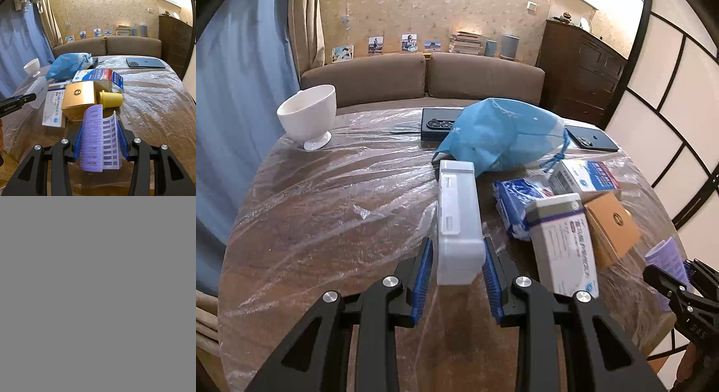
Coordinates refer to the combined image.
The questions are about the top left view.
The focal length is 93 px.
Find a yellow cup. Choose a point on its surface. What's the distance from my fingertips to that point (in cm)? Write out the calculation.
Where the fingertips would meet: at (102, 127), depth ≈ 12.9 cm
Yellow cup: at (111, 99), depth ≈ 15.9 cm
Ahead = object depth − fingertip depth = 15.9 − 12.9 = 3.0 cm
Right of the fingertips ≈ 1.5 cm
Down from the fingertips ≈ -4.1 cm
Straight-line distance = √(ahead² + right² + down²) = √(3.0² + 1.5² + (-4.1)²) = 5.3 cm
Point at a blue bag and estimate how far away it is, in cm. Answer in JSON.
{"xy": [66, 66], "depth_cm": 22.2}
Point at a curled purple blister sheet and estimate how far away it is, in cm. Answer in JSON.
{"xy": [93, 135], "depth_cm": 9.9}
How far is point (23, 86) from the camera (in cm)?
30.1
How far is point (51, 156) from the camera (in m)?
0.06
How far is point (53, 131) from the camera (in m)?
0.15
